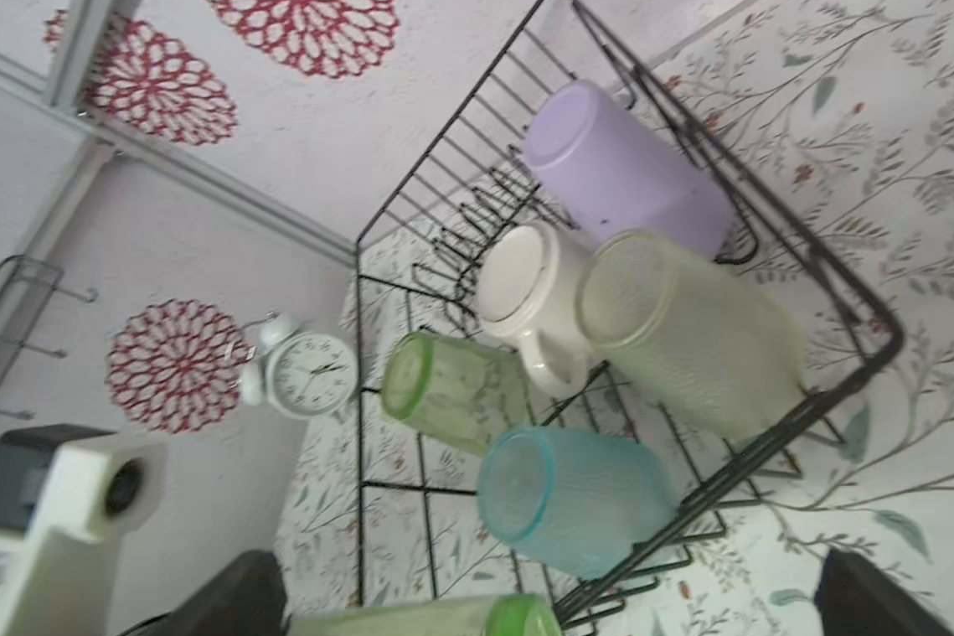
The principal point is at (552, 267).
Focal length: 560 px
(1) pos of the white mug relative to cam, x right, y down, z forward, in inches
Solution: (-0.5, -0.1, 14.6)
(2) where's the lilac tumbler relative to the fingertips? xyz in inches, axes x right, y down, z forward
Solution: (1.6, -3.8, 9.2)
